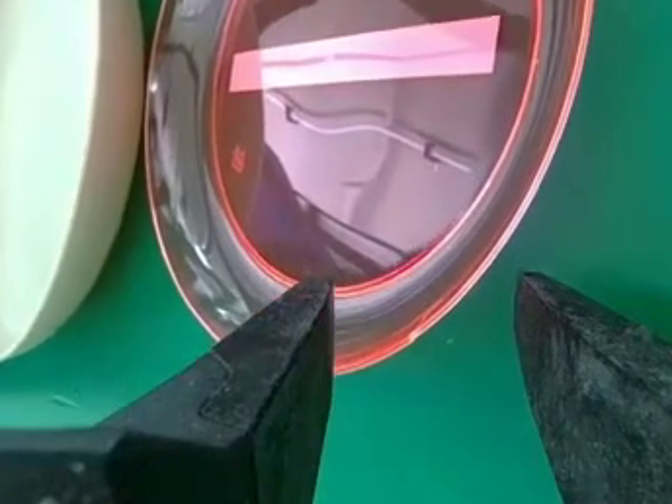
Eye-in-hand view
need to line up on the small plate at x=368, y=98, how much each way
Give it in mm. 11 left, 26 up
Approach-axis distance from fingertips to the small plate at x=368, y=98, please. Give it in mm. 60
